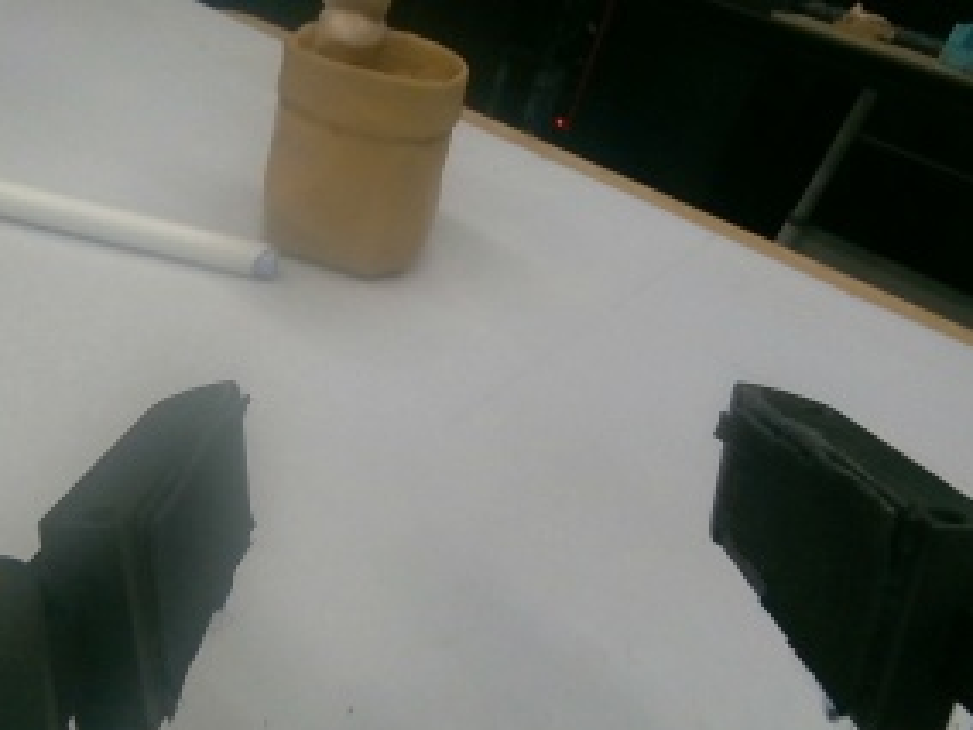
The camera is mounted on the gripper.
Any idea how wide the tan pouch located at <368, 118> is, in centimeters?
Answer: 6.1
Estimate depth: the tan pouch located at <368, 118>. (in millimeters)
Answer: 251
